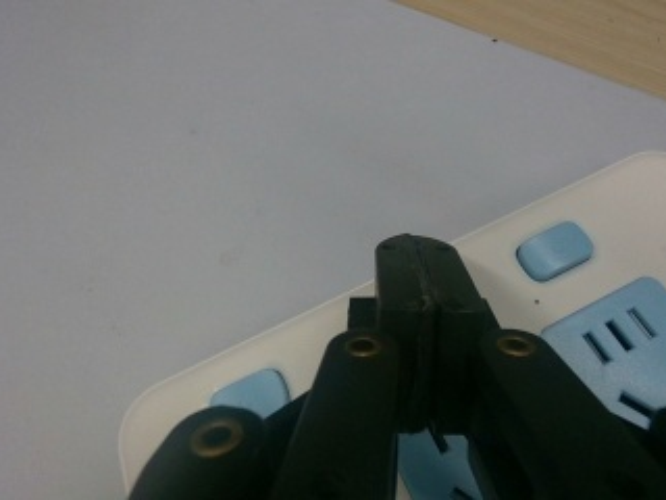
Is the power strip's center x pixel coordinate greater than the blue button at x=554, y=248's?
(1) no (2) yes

(2)

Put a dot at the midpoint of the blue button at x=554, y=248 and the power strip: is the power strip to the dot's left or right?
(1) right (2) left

(1)

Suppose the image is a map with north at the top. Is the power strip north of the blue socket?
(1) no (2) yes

(2)

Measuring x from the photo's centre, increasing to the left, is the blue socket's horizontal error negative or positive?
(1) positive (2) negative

(2)

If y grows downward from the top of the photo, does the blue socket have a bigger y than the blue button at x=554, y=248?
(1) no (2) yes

(2)

